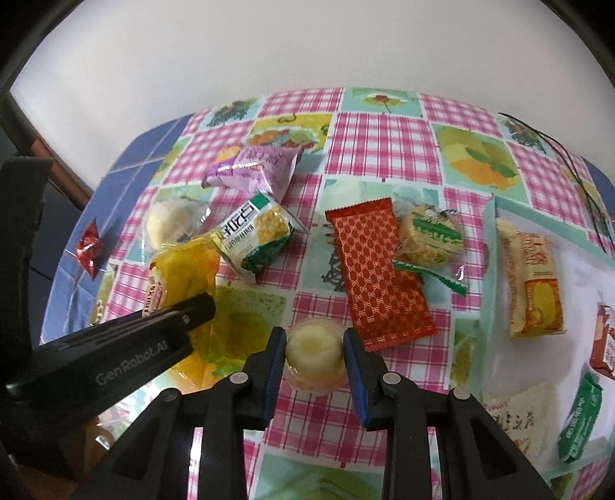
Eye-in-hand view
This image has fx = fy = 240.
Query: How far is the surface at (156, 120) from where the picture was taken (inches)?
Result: 16
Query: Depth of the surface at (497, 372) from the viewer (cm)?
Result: 13
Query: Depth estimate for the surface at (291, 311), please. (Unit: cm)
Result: 18
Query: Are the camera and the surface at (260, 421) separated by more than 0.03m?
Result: Yes
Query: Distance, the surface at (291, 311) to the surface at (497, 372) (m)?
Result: 0.17
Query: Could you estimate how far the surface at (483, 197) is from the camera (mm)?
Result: 185
